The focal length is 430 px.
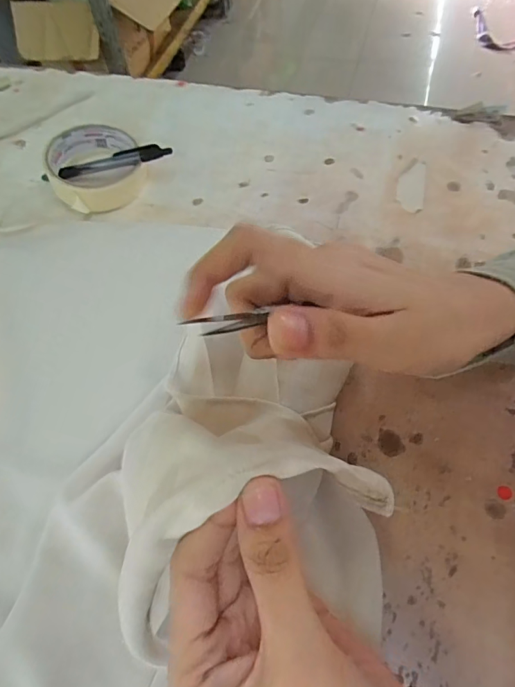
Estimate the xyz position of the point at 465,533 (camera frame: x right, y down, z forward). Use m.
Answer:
(0.119, 0.109, 0.245)

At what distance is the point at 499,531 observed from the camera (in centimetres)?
24.5

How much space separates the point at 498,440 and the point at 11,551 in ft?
0.990

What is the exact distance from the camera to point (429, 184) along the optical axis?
37.1 centimetres

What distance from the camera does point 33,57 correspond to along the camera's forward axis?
1344mm

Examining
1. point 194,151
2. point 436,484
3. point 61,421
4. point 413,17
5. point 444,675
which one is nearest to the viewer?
point 444,675

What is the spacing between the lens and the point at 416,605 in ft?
0.756

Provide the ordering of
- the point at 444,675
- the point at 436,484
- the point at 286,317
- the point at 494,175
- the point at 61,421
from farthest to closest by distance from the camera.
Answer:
the point at 494,175
the point at 61,421
the point at 436,484
the point at 444,675
the point at 286,317

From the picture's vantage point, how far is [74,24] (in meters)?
1.251

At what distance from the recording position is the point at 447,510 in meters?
0.252

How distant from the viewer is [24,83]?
1.620 feet

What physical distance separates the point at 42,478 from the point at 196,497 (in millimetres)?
173

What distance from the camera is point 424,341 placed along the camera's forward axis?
165 mm

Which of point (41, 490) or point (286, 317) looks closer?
point (286, 317)

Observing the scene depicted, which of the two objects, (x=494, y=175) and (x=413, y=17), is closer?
(x=494, y=175)

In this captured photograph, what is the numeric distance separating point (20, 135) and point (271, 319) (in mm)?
448

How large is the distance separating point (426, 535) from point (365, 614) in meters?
0.062

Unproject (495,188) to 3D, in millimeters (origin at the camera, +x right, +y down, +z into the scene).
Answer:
(202, -132, 364)

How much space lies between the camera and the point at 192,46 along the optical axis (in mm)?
1812

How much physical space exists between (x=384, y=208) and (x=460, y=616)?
0.296 m

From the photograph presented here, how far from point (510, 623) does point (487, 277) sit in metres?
0.180

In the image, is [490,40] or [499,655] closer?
[499,655]

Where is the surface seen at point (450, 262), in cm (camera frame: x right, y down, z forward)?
(15.0, -6.3, 33.4)
